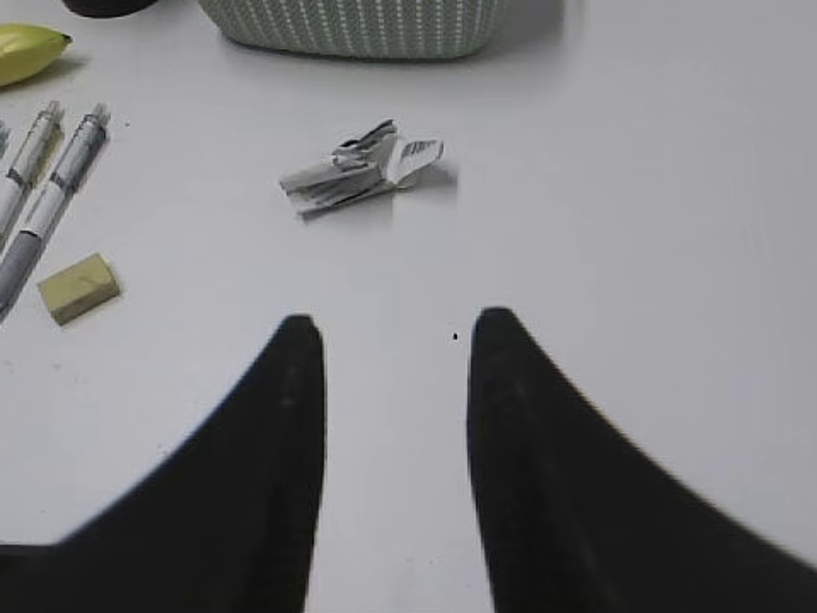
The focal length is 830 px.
Question: the paper seen at (359, 166) less than 6 inches from the end effector fingertips
Return a boolean.
Answer: False

